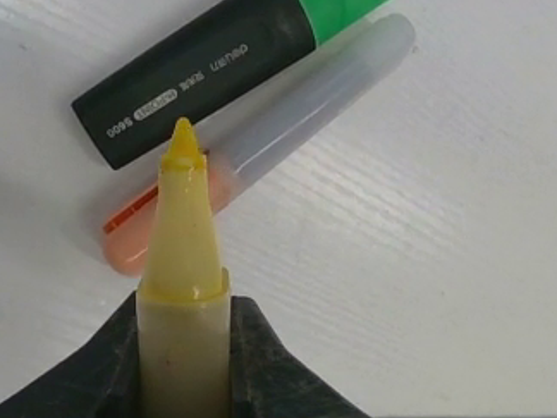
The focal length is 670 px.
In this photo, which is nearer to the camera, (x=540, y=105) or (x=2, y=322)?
(x=2, y=322)

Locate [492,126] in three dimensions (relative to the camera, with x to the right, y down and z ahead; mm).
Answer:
(78, -30, 254)

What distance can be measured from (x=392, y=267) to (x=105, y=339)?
0.157m

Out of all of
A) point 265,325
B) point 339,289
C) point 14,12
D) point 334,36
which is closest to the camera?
point 265,325

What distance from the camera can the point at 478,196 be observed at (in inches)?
10.18

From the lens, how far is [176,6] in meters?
0.200

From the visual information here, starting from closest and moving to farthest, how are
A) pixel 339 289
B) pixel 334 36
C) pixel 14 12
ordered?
pixel 14 12 → pixel 334 36 → pixel 339 289

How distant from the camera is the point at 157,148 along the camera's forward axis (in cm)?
20.5

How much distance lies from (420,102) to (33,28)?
130mm

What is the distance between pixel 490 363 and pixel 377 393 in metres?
0.053

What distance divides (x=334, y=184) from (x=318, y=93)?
0.037 m

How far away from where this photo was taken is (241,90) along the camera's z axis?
0.203 metres

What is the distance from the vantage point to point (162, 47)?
193 millimetres

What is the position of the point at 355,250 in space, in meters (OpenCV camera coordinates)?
(0.027, 0.015, 0.242)

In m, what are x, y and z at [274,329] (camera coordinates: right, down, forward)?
(-0.002, 0.042, 0.232)

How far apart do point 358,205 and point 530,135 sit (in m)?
0.075

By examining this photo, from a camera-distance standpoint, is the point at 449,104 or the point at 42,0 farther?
the point at 449,104

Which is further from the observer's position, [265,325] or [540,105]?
[540,105]

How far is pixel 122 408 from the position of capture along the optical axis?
8.4 cm

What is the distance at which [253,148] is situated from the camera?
203 mm

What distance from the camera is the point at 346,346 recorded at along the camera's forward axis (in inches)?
9.84

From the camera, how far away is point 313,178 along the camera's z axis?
0.753 feet

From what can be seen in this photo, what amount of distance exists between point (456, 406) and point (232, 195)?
5.57 inches
